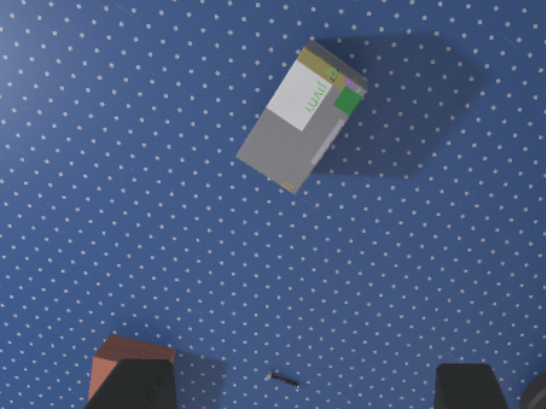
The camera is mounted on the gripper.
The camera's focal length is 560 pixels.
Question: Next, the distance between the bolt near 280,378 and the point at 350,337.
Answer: ~7.3 centimetres

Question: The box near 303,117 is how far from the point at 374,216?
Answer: ~11.0 centimetres

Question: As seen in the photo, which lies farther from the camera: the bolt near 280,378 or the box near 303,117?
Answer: The bolt

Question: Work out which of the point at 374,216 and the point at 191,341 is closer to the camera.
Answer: The point at 374,216

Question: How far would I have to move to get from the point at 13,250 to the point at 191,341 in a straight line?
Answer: ~15.8 centimetres

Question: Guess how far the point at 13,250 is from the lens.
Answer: ~47.7 centimetres

